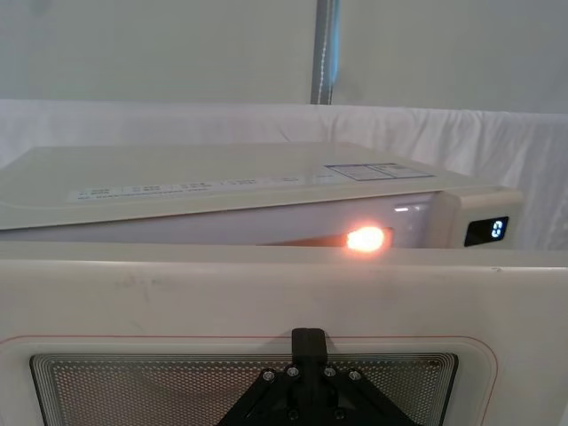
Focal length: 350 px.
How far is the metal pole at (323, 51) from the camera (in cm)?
84.0
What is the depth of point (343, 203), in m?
0.260
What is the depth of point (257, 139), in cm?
56.5
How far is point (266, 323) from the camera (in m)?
0.169
